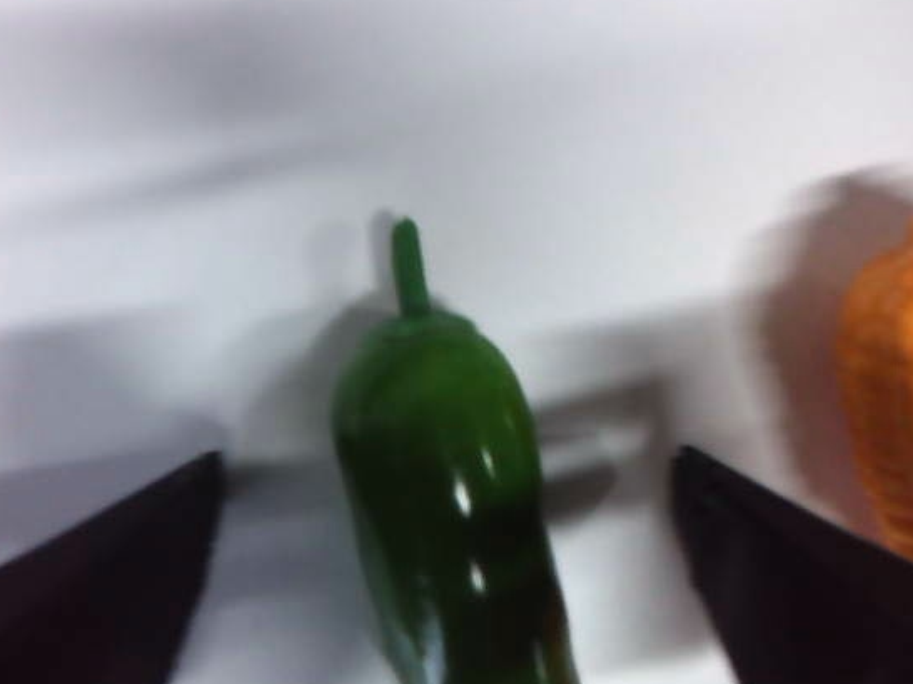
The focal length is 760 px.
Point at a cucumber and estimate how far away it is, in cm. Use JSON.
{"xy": [453, 523], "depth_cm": 10.9}
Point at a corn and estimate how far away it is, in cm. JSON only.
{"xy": [910, 389], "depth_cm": 11.3}
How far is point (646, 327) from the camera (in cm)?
14.9
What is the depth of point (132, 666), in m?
0.101
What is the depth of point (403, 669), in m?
0.116
